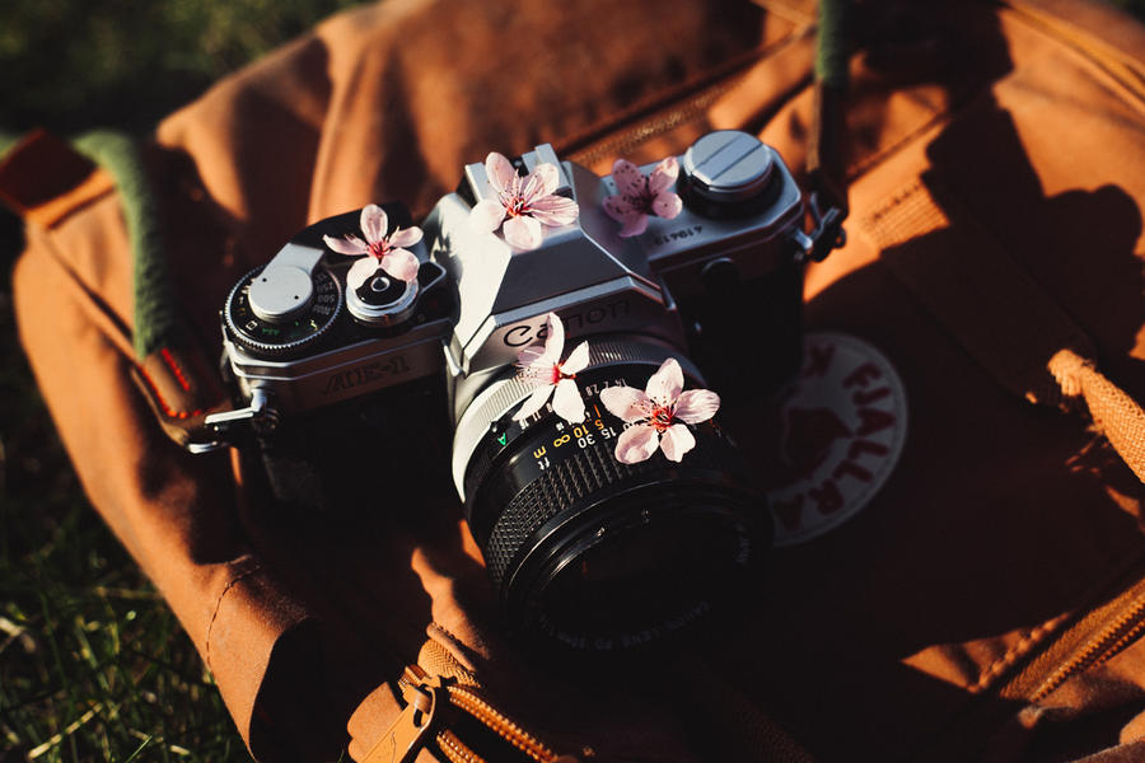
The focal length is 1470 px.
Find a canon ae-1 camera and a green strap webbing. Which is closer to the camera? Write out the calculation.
Canon ae-1 camera: pixel (489, 345), depth ~ 31.0 cm
Green strap webbing: pixel (139, 234), depth ~ 38.8 cm
Depths: 31.0 < 38.8
Closer: canon ae-1 camera
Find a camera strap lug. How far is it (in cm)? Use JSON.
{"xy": [238, 424], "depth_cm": 31.8}
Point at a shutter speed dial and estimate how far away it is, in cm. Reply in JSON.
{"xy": [281, 309], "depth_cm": 30.9}
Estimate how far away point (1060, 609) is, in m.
0.336
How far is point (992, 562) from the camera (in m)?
0.343
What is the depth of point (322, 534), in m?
0.359
